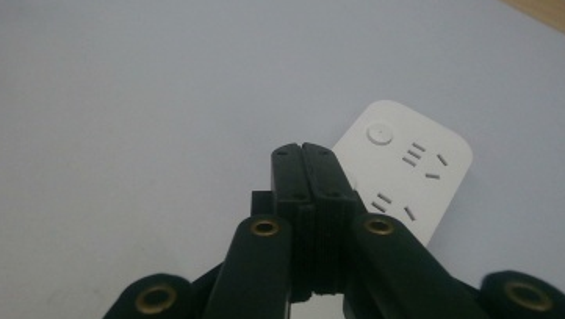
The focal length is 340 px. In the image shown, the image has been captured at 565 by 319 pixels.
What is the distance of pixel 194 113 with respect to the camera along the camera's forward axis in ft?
0.813

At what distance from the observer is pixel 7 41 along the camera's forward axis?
0.908 feet

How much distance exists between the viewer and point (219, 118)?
24.7 centimetres

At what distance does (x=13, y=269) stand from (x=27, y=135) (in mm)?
96

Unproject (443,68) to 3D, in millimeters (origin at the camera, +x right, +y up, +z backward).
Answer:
(136, 78, -293)

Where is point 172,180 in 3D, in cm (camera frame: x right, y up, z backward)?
(-7.1, -1.4, -21.7)

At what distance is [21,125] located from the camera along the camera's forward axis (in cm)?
23.1

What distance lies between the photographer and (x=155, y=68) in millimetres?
271

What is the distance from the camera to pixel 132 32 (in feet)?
0.963

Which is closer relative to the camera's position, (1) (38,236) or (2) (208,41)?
(1) (38,236)

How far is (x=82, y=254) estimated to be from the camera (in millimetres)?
187

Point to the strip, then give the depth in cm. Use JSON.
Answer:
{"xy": [407, 160], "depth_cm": 19.8}

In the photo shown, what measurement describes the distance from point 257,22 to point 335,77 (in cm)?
9.5

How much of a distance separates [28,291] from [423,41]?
1.131ft

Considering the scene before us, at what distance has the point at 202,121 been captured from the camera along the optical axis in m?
0.244

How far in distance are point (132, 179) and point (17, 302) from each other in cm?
8.7

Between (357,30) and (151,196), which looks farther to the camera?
(357,30)

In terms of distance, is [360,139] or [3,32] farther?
[3,32]
